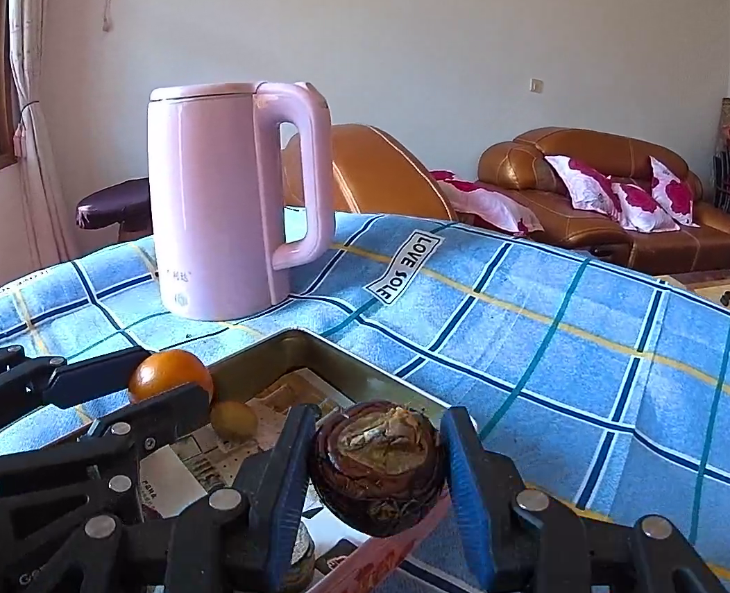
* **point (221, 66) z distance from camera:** 185.0 centimetres
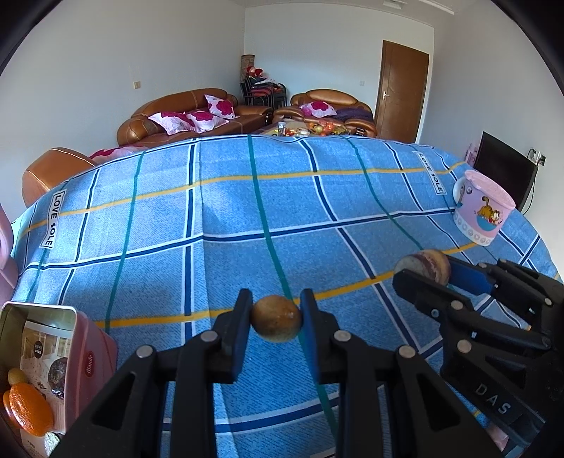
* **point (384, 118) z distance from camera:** 311.2 centimetres
